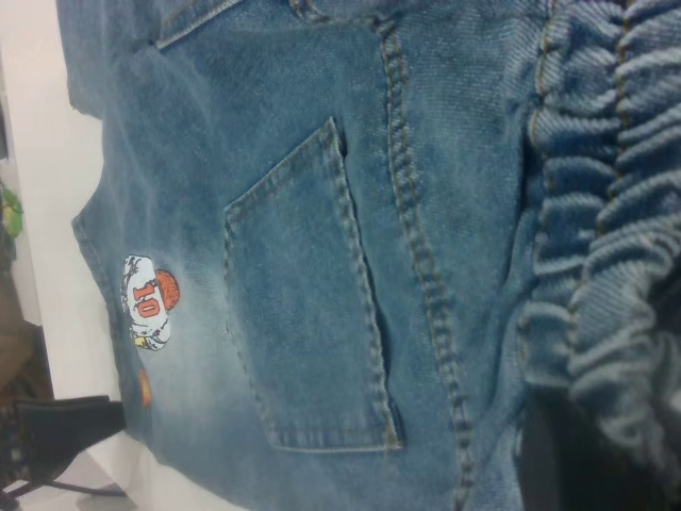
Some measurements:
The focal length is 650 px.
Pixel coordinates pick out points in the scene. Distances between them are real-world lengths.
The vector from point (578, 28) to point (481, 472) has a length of 12.3 cm.
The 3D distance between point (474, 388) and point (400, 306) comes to 3.6 cm.
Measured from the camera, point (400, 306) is 20.7 cm away.
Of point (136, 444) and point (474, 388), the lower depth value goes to point (474, 388).
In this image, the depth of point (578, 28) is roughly 14.1 cm.
